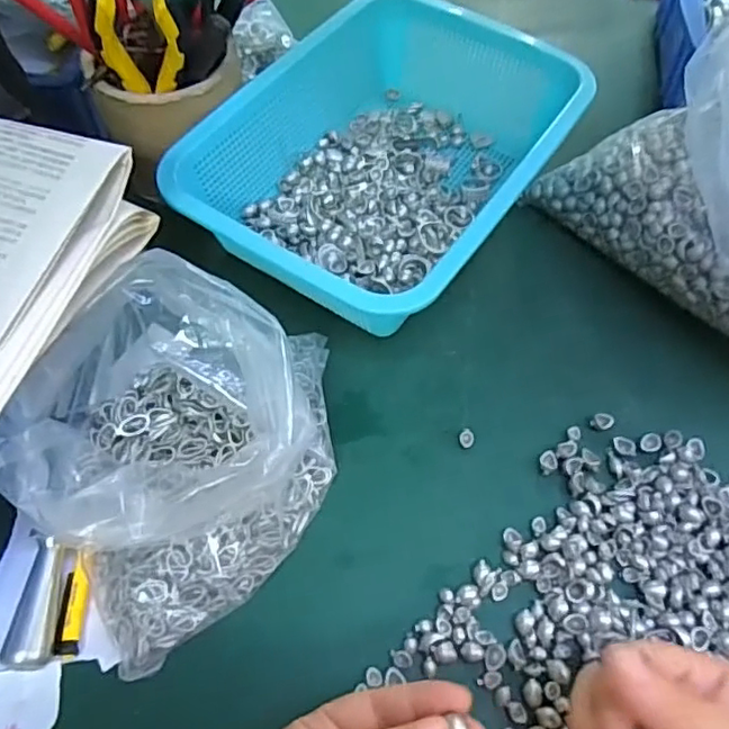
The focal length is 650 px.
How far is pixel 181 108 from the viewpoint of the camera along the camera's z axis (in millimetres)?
409

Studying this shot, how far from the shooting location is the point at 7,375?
0.936 feet

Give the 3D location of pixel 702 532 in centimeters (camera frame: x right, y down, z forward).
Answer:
(18.4, 9.2, 35.1)

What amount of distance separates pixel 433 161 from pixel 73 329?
285 millimetres

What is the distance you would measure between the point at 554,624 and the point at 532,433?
0.354ft

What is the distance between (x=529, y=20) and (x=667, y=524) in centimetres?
48.1

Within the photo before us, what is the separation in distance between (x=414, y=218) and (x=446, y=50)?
5.93 inches

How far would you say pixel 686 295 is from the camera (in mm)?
405

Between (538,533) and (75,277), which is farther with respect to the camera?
(538,533)

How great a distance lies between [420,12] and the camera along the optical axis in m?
0.498

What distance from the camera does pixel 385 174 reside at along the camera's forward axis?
482 millimetres

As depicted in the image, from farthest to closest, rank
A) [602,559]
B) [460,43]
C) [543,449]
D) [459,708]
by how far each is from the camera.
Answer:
[460,43], [543,449], [602,559], [459,708]

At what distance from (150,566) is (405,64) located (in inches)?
16.44

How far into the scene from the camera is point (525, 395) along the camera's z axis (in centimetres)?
39.9

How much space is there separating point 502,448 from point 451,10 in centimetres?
33.3

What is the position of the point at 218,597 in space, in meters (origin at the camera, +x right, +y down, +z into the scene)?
(-0.074, 0.119, 0.333)

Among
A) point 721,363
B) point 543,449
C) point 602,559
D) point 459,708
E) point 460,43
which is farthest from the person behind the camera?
point 460,43

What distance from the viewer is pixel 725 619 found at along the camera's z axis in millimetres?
325

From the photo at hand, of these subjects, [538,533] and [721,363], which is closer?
[538,533]

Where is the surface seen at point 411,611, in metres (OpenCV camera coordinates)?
(0.024, 0.126, 0.333)

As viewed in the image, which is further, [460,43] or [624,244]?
[460,43]

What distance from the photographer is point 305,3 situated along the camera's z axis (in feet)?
2.164

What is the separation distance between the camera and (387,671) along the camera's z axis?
31.9 cm
